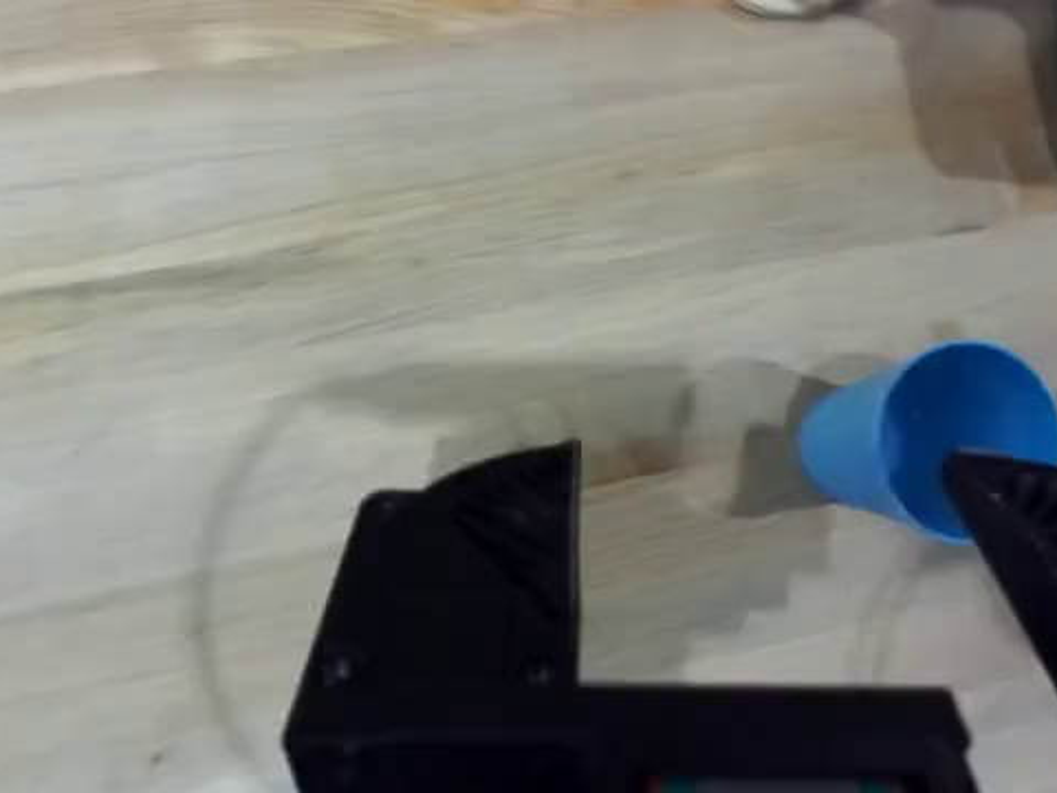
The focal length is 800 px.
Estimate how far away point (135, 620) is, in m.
0.36
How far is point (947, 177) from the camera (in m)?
0.41
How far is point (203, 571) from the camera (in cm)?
36.1
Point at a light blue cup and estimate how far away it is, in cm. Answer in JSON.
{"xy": [921, 437], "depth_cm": 37.2}
